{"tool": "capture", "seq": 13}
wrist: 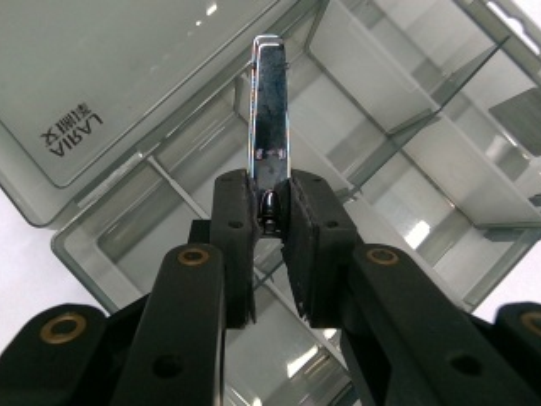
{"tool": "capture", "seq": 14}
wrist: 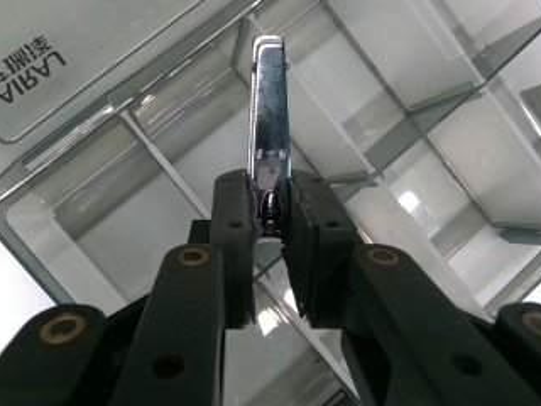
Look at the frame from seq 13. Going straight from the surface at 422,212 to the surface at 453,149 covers 4 centimetres.
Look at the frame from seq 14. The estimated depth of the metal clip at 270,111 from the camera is 9 centimetres.
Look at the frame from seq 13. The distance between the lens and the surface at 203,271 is 7 centimetres.
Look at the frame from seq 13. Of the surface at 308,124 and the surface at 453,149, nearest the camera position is the surface at 453,149.
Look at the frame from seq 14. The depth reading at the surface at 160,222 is 14 centimetres.
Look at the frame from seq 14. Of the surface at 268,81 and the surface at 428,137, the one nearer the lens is the surface at 268,81.
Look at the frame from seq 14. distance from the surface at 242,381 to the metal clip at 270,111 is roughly 11 centimetres
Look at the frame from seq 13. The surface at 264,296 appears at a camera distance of 17 centimetres.
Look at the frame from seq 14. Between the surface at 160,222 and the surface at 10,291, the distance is 6 centimetres.
